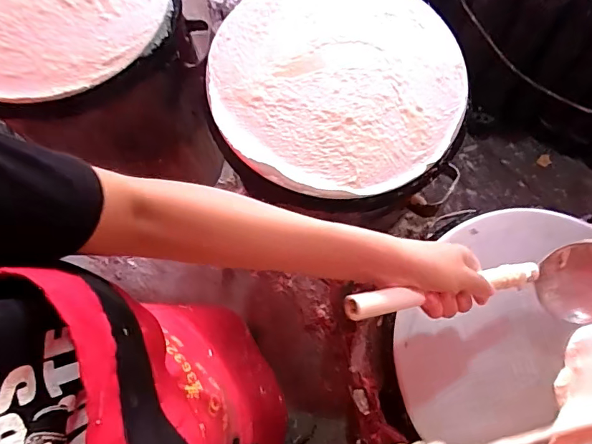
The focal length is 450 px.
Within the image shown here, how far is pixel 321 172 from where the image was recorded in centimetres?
63.4

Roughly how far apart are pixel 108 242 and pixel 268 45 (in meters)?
0.448

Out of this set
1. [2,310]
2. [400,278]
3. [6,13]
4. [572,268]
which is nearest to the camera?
[2,310]

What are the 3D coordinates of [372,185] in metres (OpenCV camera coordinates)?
(0.108, -0.049, 0.624)

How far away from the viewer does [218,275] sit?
4.922ft

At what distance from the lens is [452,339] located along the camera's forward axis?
1.770ft

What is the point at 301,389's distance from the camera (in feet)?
4.490

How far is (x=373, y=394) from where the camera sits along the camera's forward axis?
759 millimetres

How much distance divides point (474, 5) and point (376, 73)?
0.935m

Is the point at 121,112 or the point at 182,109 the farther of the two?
the point at 182,109

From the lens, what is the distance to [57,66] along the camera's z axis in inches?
26.89

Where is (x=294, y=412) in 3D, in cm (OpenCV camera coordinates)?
(0.0, 55.7, 127.8)

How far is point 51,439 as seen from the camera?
0.248m

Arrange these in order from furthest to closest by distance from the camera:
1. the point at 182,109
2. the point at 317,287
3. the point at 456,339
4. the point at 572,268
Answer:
the point at 317,287, the point at 182,109, the point at 456,339, the point at 572,268

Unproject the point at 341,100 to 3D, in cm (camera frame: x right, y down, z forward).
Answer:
(6.9, -17.4, 66.8)

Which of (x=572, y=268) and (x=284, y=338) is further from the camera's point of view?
(x=284, y=338)

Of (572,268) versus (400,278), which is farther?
(572,268)

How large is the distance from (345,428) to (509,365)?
0.875 meters

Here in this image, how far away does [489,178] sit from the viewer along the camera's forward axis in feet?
5.249

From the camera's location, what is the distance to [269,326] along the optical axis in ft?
4.881

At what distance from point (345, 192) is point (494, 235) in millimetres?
211

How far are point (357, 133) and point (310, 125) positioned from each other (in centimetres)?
6.8

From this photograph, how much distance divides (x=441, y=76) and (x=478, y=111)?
100.9 cm
